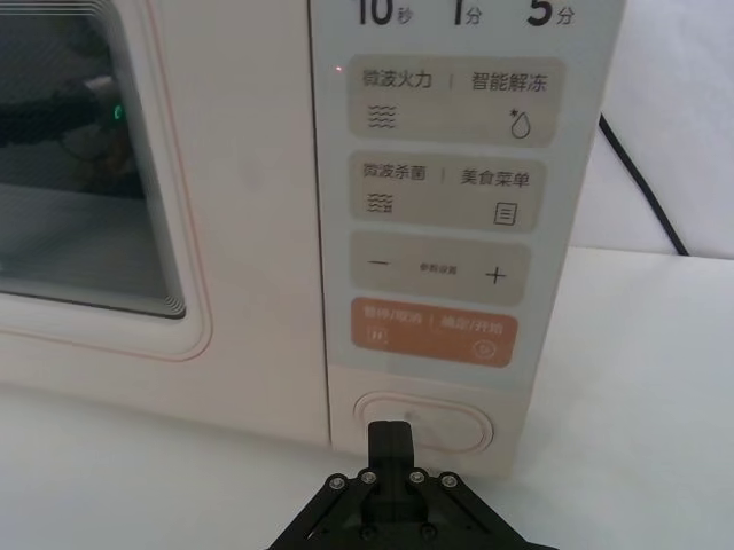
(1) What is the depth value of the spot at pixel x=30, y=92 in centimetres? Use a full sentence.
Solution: In this image, the depth of the spot at pixel x=30, y=92 is roughly 16 cm.
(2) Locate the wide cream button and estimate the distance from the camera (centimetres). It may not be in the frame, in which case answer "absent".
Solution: x=442, y=422, 18 cm
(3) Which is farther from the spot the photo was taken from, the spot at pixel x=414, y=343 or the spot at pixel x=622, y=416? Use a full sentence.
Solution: Of the spot at pixel x=414, y=343 and the spot at pixel x=622, y=416, the more distant from the viewpoint is the spot at pixel x=622, y=416.
